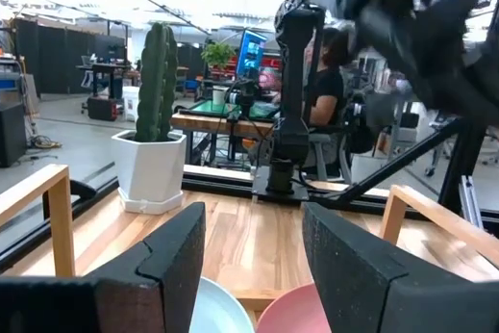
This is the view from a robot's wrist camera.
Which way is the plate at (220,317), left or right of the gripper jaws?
left
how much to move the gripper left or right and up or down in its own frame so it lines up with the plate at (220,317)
2.1 centimetres left, 21.5 centimetres down
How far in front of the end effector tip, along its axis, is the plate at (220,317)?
16.0 centimetres
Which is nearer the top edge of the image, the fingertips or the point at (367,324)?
the fingertips
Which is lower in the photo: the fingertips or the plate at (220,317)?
the plate at (220,317)
